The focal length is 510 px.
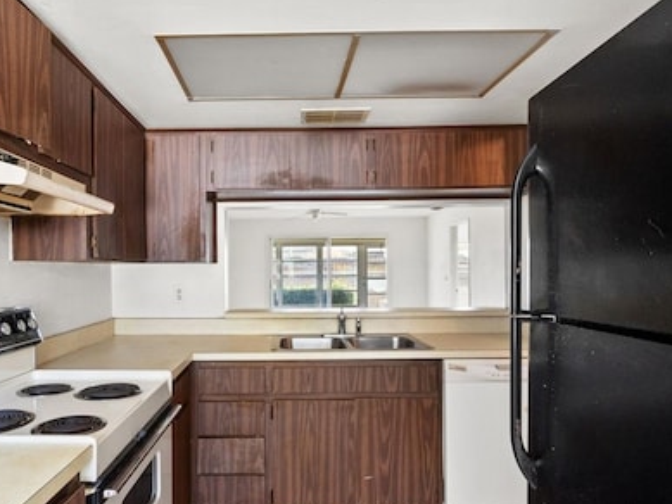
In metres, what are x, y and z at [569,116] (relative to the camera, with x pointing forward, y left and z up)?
(1.19, -0.50, 0.29)

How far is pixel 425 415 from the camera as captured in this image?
263cm

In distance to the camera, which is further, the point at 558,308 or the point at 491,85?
the point at 491,85

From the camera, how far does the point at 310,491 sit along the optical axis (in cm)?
255

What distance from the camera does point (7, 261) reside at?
185cm

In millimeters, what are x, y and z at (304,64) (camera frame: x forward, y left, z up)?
(1972, 127, 706)

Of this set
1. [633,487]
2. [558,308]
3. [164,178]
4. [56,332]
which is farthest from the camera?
[164,178]

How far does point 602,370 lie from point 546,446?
31 cm

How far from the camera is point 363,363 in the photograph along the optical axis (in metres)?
2.60

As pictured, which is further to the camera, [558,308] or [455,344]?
[455,344]

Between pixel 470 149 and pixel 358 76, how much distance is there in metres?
1.03

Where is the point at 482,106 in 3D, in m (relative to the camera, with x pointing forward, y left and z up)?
(2.58, -0.69, 0.69)

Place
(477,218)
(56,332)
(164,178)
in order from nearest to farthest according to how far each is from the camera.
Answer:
1. (56,332)
2. (164,178)
3. (477,218)

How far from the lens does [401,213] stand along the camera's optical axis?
3540 millimetres

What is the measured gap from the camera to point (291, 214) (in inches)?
132

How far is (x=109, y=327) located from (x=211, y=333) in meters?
0.60

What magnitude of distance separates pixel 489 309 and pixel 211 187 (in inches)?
72.1

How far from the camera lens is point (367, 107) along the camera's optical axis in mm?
2504

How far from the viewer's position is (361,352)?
2589 mm

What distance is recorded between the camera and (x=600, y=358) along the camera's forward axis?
3.53ft

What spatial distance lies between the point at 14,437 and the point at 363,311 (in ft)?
7.32

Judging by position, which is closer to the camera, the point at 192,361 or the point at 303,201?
the point at 192,361

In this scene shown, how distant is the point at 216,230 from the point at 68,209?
1.30m
